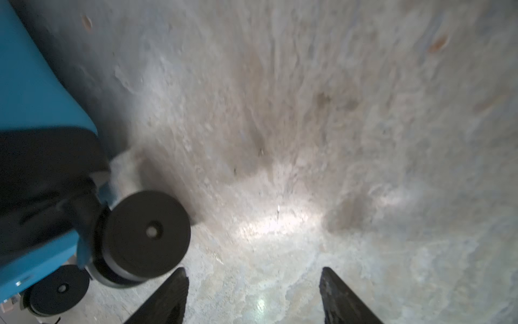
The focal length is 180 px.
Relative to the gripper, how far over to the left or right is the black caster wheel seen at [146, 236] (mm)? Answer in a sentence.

For the fingers to line up with the black caster wheel seen at [146, 236], the hand should shift 68 mm to the left.

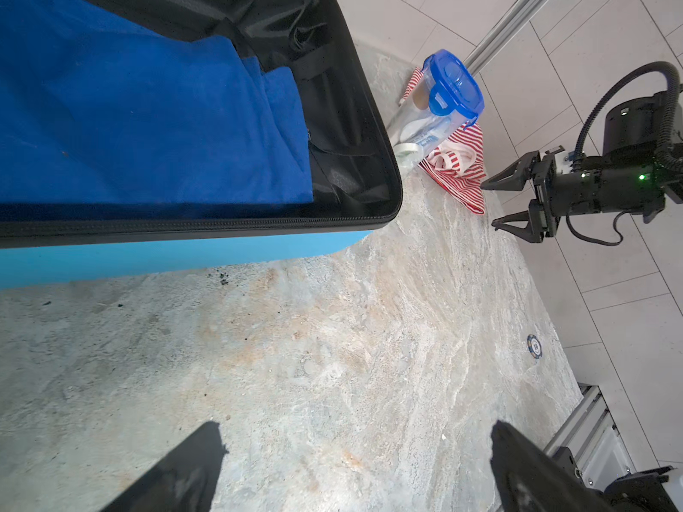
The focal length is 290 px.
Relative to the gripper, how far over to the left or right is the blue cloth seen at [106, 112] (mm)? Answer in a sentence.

For the fingers to line up with the blue cloth seen at [106, 112], the hand should shift 169 mm to the left.

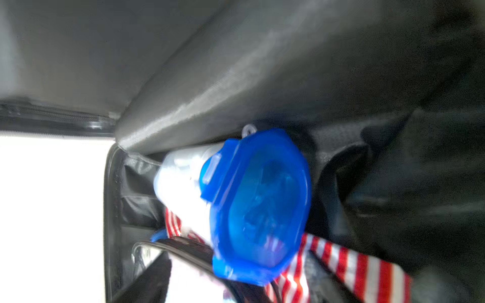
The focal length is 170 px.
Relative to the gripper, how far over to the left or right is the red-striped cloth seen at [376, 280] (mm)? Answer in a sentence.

For the fingers to line up with the red-striped cloth seen at [376, 280], the hand should shift 71 mm to the right.

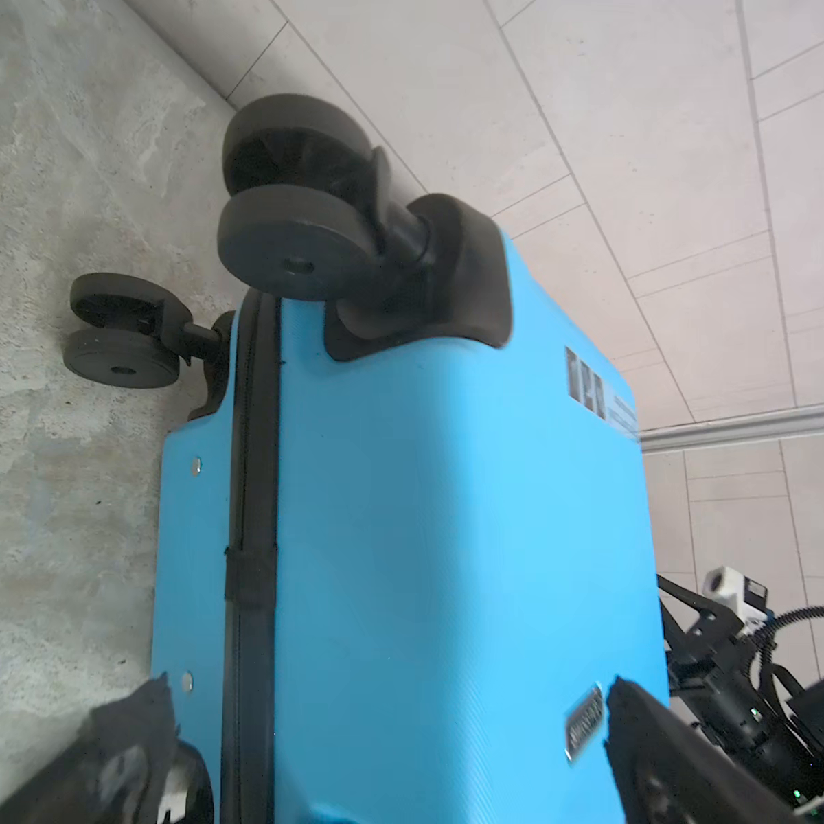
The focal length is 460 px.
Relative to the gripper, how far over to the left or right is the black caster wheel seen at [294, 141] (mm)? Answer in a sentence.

For the fingers to line up with the black caster wheel seen at [294, 141], the hand should shift 32 mm to the left.

